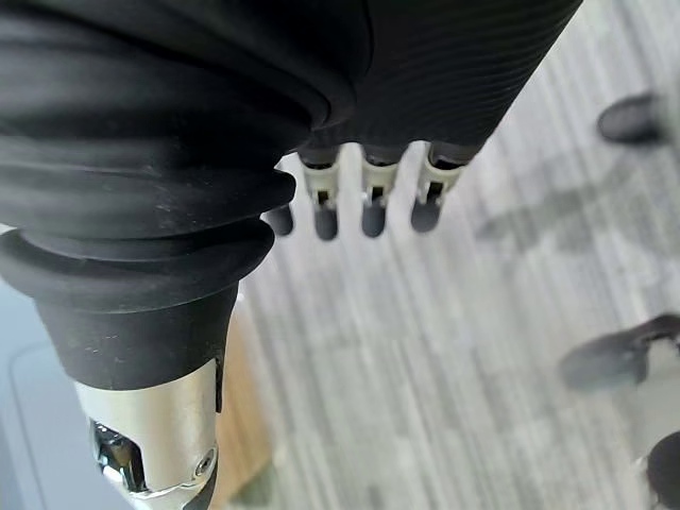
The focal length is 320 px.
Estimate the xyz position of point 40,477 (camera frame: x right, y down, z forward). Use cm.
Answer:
(-39.1, 28.1, 42.0)

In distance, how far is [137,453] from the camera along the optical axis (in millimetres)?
79

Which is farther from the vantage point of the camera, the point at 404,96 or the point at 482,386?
the point at 482,386

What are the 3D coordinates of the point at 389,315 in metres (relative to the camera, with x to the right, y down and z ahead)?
(0.114, 0.093, 0.637)

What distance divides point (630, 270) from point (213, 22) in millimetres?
643

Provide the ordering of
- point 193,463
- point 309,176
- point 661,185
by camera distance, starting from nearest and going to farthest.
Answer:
1. point 193,463
2. point 309,176
3. point 661,185

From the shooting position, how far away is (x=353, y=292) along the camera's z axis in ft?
2.177

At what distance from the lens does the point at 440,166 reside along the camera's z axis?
122 millimetres

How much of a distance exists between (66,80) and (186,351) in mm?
53

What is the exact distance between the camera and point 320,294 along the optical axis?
2.276ft

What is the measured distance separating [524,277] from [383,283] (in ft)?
0.792

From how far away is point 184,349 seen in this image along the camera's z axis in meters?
0.070

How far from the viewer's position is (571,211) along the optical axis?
0.503 meters

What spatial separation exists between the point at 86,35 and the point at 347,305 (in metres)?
0.648

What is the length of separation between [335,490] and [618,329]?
63.9 cm

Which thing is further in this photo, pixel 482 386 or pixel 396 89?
pixel 482 386

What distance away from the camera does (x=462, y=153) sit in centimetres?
11.0

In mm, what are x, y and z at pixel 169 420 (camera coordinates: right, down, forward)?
(-38, 36, 76)

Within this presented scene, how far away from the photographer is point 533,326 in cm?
54.2

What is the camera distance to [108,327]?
2.38 inches

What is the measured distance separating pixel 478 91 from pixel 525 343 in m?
0.589

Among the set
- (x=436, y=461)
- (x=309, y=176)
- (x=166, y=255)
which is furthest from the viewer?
(x=436, y=461)
